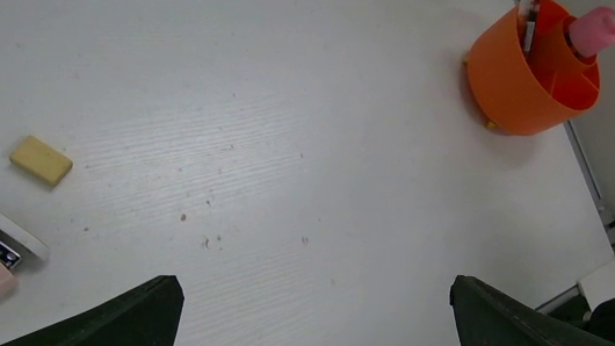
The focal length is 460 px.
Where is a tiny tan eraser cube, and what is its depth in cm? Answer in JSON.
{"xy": [33, 156], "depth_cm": 31.2}
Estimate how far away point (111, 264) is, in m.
0.330
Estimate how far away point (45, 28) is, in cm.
34.5
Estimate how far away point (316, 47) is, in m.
0.469
